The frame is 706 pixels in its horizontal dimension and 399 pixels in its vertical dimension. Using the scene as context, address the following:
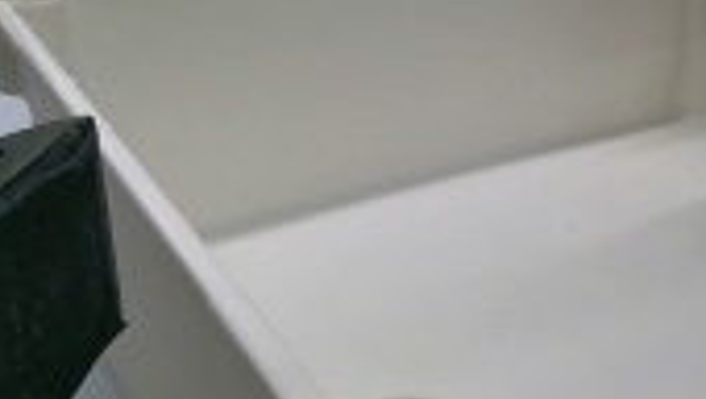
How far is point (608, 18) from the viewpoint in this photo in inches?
13.73

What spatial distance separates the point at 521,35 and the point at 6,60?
0.584ft

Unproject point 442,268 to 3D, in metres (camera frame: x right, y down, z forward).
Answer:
(0.029, 0.021, 0.286)

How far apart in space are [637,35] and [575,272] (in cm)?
12.7

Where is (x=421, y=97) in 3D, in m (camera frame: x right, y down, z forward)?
(0.025, -0.036, 0.316)

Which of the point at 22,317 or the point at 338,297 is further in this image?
the point at 338,297

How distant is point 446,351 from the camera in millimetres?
255

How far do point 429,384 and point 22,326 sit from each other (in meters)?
0.17

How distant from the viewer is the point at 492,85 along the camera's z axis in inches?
13.00

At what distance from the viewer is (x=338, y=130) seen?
0.30 metres

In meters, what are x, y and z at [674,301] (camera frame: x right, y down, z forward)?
(0.100, 0.032, 0.273)

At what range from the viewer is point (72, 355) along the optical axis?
9.1 centimetres

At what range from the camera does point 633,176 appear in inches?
13.32

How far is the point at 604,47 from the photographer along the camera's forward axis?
13.88 inches

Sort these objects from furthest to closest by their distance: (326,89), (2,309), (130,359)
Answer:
(326,89), (130,359), (2,309)

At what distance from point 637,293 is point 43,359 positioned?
223 mm

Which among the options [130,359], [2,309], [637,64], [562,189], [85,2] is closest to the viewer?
[2,309]

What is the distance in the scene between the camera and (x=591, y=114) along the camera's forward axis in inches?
14.29

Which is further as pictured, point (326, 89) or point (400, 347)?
point (326, 89)

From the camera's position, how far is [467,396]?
0.24 metres

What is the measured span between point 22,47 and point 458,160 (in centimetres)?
17.1

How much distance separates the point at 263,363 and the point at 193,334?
0.03m

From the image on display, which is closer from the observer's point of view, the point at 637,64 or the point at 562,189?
the point at 562,189
